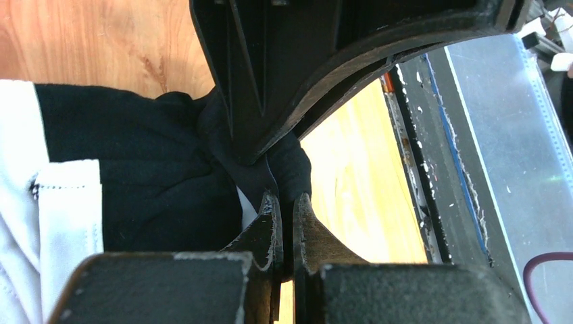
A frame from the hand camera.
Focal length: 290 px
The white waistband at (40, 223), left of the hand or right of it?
left
